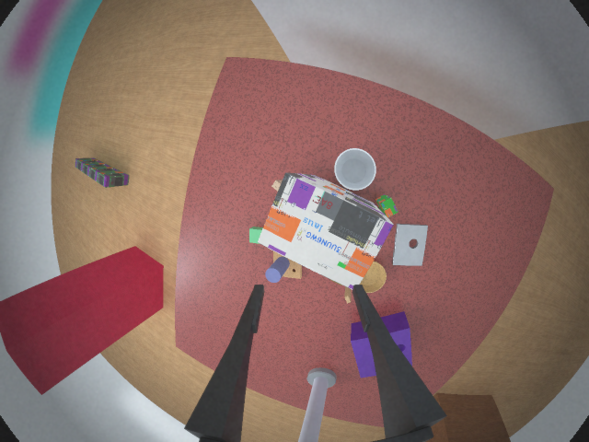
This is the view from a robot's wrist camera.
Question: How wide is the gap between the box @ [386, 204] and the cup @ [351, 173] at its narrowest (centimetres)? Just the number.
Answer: 3.8

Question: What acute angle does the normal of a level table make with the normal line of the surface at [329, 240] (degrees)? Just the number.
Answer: 0

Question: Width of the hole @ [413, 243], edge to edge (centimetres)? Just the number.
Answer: 2.2

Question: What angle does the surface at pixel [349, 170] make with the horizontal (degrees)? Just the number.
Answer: 0

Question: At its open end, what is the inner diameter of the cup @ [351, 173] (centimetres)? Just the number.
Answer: 6.7

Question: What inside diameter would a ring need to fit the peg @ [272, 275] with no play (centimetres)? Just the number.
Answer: 3.3

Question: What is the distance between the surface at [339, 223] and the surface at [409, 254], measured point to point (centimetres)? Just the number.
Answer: 28.0

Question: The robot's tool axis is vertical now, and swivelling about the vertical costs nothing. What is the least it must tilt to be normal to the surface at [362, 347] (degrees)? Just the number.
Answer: 0

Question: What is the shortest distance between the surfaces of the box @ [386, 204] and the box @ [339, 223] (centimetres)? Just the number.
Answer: 0.7

